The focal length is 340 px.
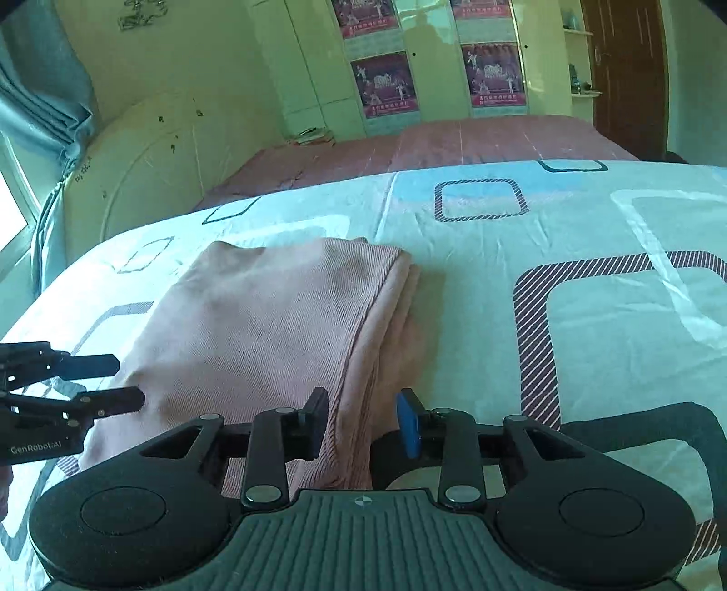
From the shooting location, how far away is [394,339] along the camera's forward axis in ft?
0.788

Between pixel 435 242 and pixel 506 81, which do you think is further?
pixel 506 81

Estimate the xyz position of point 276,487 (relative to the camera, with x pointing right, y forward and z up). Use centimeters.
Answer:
(-1.7, 5.9, -3.4)

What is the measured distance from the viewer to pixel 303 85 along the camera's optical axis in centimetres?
204.8

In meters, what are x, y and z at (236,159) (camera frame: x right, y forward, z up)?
(-0.745, 1.748, 0.909)

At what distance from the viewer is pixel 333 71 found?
6.358 ft

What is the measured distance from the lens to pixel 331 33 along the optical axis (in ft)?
5.673

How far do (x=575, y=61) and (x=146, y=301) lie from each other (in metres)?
2.964

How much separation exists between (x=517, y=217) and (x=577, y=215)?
2.78 inches

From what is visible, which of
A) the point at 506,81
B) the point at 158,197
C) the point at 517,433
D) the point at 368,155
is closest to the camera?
the point at 517,433

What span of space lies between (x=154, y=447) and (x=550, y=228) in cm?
35.3

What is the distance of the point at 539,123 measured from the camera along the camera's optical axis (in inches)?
50.82

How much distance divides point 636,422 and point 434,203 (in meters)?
0.319

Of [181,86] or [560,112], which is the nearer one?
[181,86]

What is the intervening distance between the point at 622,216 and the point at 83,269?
1.032m

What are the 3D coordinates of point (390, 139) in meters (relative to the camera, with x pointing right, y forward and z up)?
(0.141, 1.672, 0.948)

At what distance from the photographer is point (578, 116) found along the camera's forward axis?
5.989 ft

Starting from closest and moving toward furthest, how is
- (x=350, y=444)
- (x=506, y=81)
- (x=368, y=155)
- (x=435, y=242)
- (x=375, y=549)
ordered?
(x=375, y=549)
(x=350, y=444)
(x=435, y=242)
(x=368, y=155)
(x=506, y=81)

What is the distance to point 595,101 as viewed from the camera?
1.832 m

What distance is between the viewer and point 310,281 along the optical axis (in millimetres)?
275

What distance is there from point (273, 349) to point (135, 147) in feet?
4.689

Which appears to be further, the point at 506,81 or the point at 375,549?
the point at 506,81

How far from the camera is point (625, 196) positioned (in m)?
0.301
